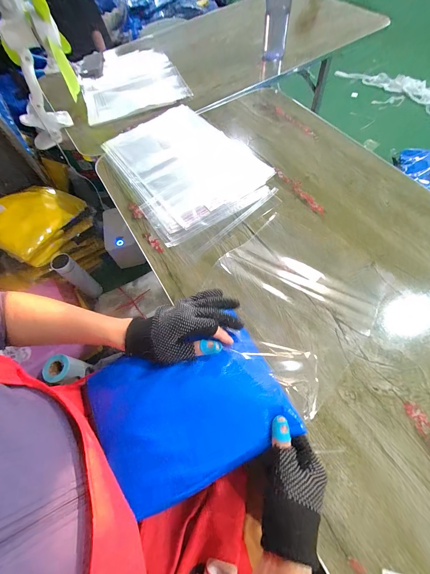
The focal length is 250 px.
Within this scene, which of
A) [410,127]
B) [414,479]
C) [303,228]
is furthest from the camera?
[410,127]

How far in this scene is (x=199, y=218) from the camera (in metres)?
0.550

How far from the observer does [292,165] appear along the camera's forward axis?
629 mm

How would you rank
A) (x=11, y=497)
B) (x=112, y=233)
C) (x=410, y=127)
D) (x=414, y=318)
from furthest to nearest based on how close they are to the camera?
1. (x=410, y=127)
2. (x=112, y=233)
3. (x=414, y=318)
4. (x=11, y=497)

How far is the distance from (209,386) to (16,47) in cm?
84.3

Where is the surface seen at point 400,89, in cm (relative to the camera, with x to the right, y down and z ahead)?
(112.4, -119.5, 151.0)

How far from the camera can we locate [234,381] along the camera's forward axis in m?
0.324

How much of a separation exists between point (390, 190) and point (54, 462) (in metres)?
0.714

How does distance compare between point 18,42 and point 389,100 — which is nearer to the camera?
point 18,42

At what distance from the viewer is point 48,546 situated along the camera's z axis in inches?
6.41

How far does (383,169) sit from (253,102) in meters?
0.459

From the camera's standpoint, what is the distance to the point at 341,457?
33.6 centimetres

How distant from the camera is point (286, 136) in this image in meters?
0.672

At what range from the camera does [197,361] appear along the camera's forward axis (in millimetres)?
331

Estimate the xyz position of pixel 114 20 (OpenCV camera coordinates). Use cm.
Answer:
(-60.0, -158.3, 148.1)

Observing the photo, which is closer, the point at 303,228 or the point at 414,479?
the point at 414,479

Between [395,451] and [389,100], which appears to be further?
[389,100]

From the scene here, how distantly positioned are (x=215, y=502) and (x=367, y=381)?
0.944 feet

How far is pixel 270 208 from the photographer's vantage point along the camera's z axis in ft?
1.794

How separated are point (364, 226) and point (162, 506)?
1.879 feet

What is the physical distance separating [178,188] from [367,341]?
1.659 feet

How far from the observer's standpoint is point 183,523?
0.345m

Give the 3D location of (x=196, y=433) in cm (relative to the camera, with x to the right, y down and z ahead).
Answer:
(-2.2, 17.7, 30.0)
